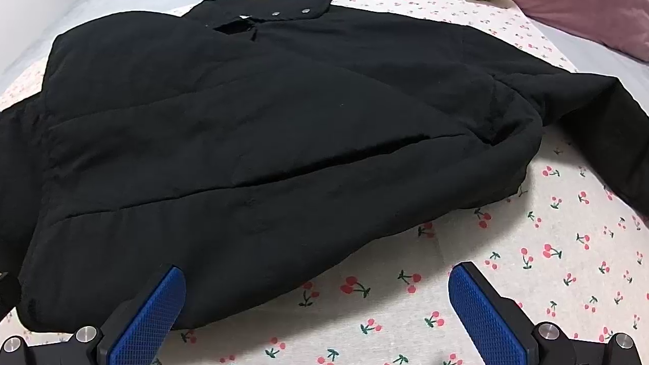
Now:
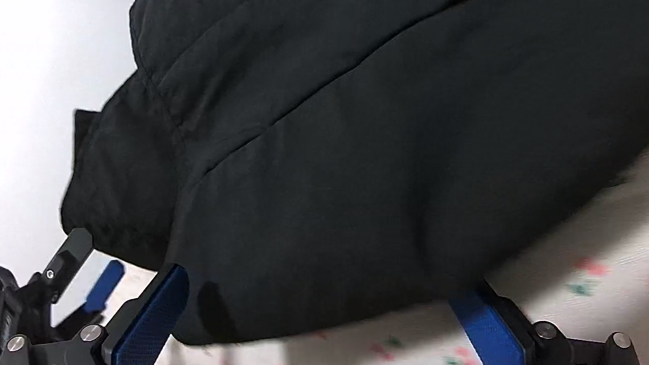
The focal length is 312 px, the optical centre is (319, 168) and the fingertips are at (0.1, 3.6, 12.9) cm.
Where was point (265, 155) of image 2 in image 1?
[112, 227]
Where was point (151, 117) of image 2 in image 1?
[34, 146]
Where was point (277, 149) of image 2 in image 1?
[121, 226]
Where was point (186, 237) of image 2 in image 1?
[46, 255]
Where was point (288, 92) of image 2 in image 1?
[135, 193]
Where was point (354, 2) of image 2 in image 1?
[194, 156]
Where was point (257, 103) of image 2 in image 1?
[113, 188]
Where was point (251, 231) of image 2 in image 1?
[90, 266]
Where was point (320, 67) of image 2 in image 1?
[158, 188]
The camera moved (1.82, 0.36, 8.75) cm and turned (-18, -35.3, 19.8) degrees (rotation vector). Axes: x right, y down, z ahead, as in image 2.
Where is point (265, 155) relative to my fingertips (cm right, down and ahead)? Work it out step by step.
Match in image 1: (112, 227)
Lens distortion: too large to triangulate
Depth by eye ≈ 12.9 cm
Right of the camera = (x - centre x) × depth / focal length = (265 - 319) × 12.9 / 312 = -2.2 cm
Down from the camera = (y - centre y) × depth / focal length = (155 - 168) × 12.9 / 312 = -0.5 cm
Offset = (right, down, depth) - fingertips = (-2.2, -0.5, 12.9) - (0.1, 3.6, 12.9) = (-2.3, -4.1, 0.0) cm
Between the fingers? no
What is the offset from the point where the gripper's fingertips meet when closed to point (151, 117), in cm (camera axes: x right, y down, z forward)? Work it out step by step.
Match in image 1: (34, 146)
Lens distortion: too large to triangulate
Depth by eye ≈ 19.2 cm
Right of the camera ≈ -11.7 cm
Down from the camera ≈ -3.5 cm
Offset = (right, down, depth) - fingertips = (-11.7, -3.5, 19.2) - (0.1, 3.6, 12.9) = (-11.8, -7.1, 6.3) cm
Between the fingers? no
